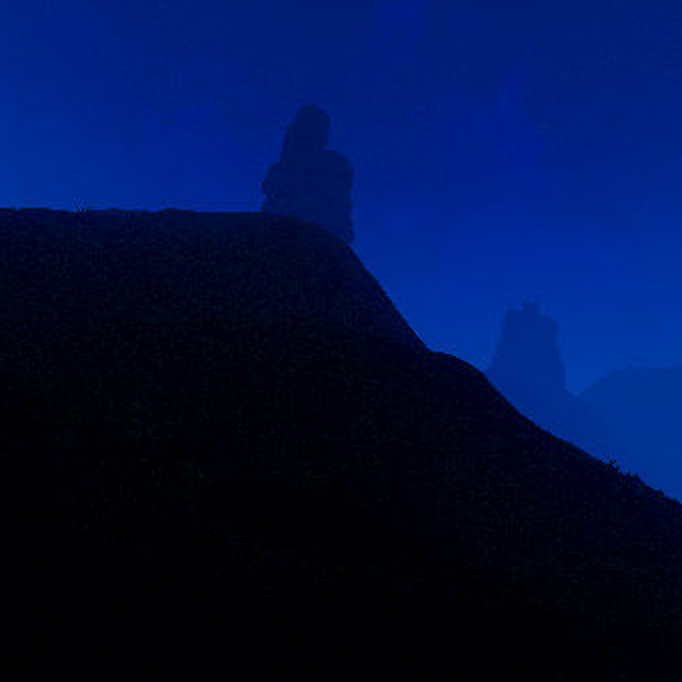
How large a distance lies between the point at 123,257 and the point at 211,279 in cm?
498

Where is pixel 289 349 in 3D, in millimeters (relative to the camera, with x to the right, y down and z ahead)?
(-2083, 242, 25379)

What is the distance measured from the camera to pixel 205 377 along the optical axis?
22.3 m

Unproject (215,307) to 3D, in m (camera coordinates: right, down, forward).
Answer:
(-6.06, -1.67, 30.35)

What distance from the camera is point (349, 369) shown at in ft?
83.6

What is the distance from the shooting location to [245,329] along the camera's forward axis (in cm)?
2736

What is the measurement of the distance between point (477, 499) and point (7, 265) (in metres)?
23.1

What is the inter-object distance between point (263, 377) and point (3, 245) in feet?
64.5

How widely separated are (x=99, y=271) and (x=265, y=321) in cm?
929

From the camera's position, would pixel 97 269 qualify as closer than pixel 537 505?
No

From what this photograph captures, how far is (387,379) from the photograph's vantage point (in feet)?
87.2

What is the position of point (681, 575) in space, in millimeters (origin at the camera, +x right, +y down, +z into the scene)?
(11856, 8010, 24916)

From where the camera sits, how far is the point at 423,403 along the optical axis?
26.7 metres

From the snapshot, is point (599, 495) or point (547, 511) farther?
point (599, 495)

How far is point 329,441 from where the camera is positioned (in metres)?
21.3

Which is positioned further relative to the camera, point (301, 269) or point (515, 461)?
point (301, 269)

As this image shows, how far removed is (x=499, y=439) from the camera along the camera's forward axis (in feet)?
93.5

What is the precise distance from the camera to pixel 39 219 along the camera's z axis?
129ft

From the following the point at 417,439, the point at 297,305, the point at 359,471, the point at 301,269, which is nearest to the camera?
the point at 359,471

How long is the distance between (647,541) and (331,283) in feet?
72.6

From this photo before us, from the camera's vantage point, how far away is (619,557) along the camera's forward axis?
24700 mm

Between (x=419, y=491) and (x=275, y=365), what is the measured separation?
6552mm

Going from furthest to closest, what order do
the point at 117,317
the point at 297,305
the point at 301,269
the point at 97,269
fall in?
the point at 301,269
the point at 297,305
the point at 97,269
the point at 117,317
